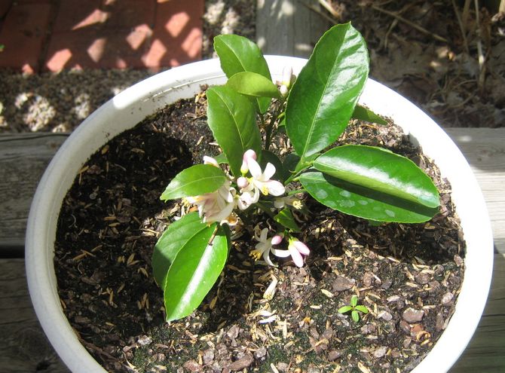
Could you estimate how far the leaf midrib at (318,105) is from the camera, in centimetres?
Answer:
Maybe 65.5 centimetres.
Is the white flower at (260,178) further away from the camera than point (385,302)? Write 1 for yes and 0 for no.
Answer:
0
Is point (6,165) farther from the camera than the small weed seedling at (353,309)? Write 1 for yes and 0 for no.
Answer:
1
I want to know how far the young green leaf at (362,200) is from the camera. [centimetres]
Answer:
Depth: 63.9 centimetres.
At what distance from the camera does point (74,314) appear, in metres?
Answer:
About 0.715 metres from the camera.
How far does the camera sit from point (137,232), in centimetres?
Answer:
Estimated at 76.7 centimetres.
